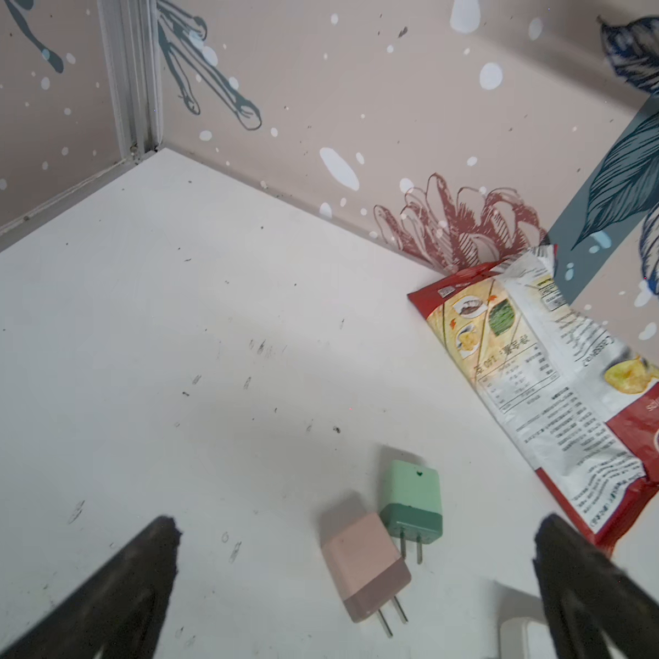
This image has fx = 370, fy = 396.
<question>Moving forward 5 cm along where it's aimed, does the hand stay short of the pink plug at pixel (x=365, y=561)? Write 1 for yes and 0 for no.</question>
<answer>1</answer>
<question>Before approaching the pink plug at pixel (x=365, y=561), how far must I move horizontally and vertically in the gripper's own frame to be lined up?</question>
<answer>0.9 cm right, 14.3 cm down</answer>
